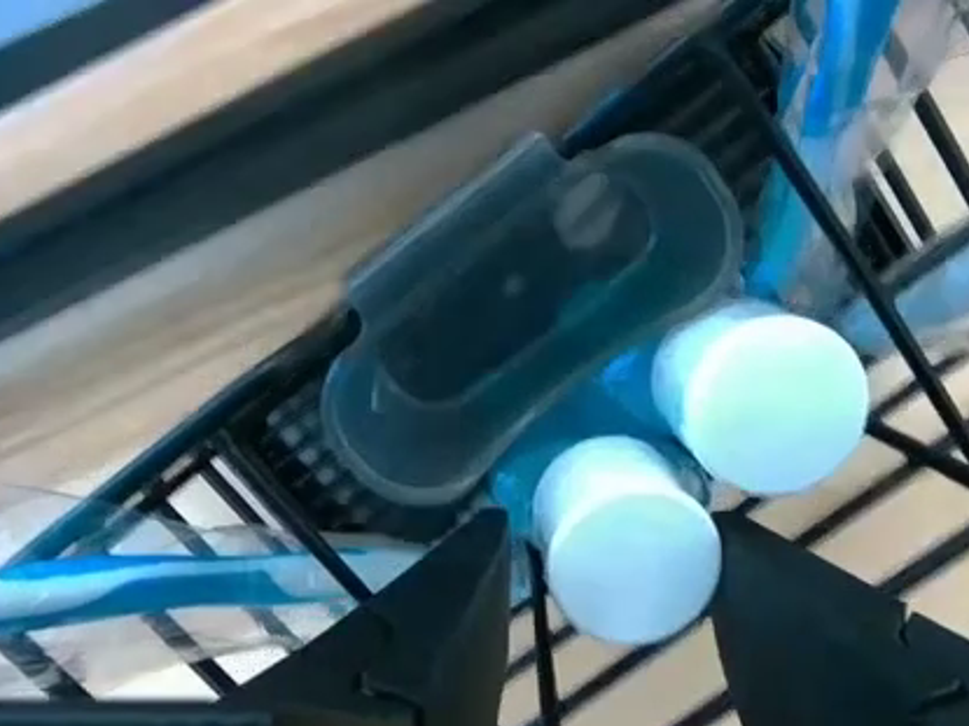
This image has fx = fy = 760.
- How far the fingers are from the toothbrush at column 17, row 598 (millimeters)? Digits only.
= 74
